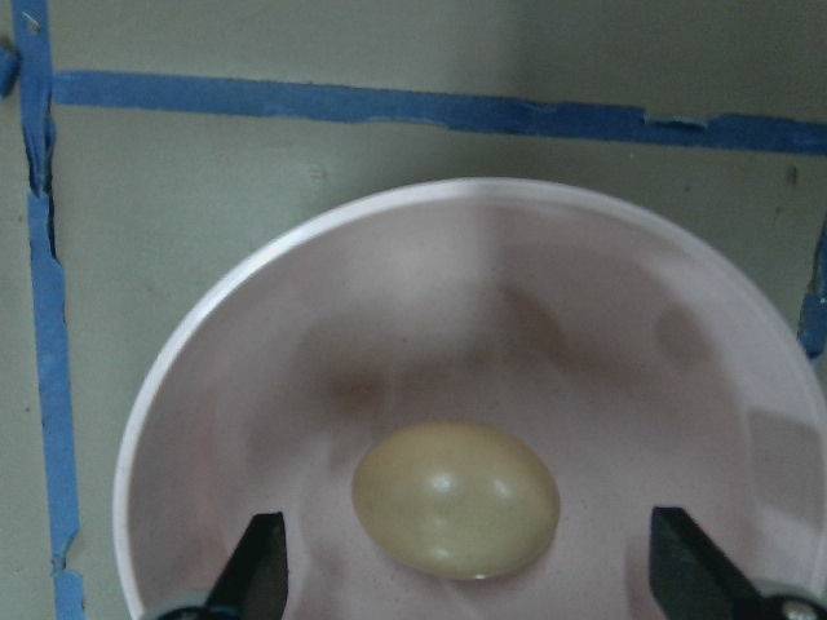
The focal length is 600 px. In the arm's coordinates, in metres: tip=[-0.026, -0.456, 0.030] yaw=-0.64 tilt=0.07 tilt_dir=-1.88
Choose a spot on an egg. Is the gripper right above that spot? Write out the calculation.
Egg: at (455, 497)
Where the gripper would land: (463, 527)
Offset right in the image ≈ -0.003 m
Offset up in the image ≈ 0.012 m
Image right, in the arm's axes = (cos(yaw), sin(yaw)) = (cos(-0.64), sin(-0.64)) = (0.802, -0.597)
Image up, in the arm's axes = (-sin(yaw), cos(yaw)) = (0.597, 0.802)
Move = offset right × image right + offset up × image up = -0.003 × (0.802, -0.597) + 0.012 × (0.597, 0.802) = (0.005, 0.011) m
Goal = tip + move = (-0.026, -0.456) + (0.005, 0.011) = (-0.021, -0.445) m
Distance to move = √(0.005² + 0.011²) = 0.012 m
Lined up (within 0.02 m)? 0.012 < 0.02, so yes
